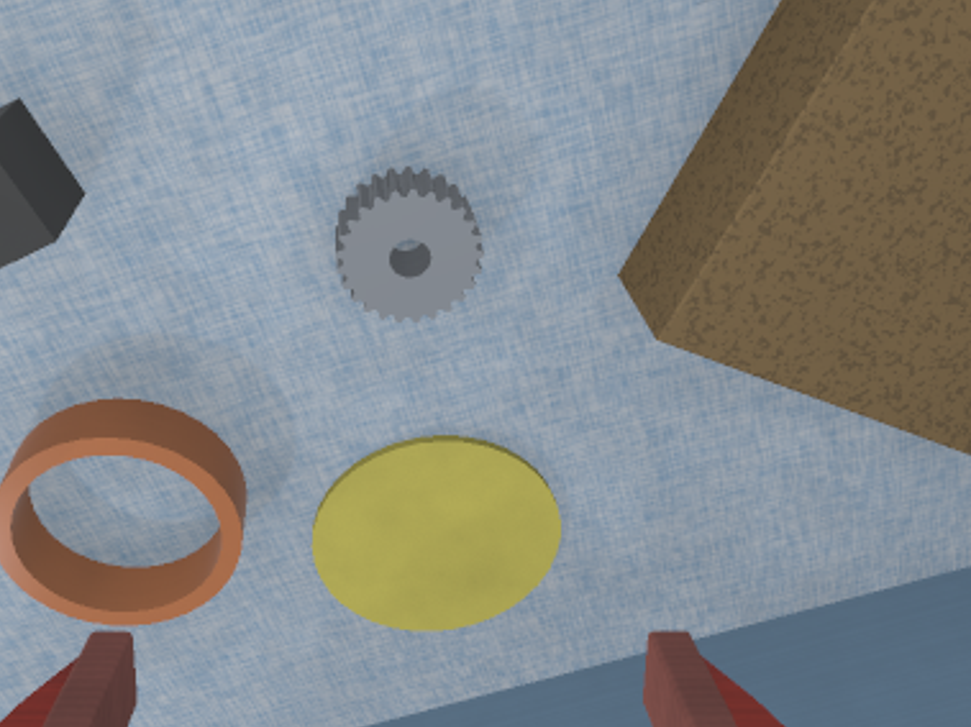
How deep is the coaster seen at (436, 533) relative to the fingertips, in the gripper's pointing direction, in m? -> about 0.237 metres
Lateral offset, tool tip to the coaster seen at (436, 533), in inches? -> right 0.7 inches
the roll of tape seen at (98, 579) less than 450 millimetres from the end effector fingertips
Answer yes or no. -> yes
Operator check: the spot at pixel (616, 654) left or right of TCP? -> right
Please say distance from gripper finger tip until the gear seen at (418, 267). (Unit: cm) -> about 19.6 centimetres
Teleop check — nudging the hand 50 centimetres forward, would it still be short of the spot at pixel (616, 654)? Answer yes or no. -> no
